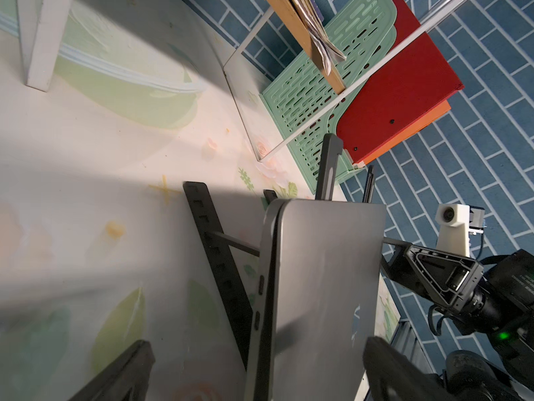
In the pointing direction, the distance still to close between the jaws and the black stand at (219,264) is 11.3 cm.
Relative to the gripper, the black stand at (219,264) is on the left.
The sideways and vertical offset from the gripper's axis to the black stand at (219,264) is 3.8 cm left and 5.2 cm down.
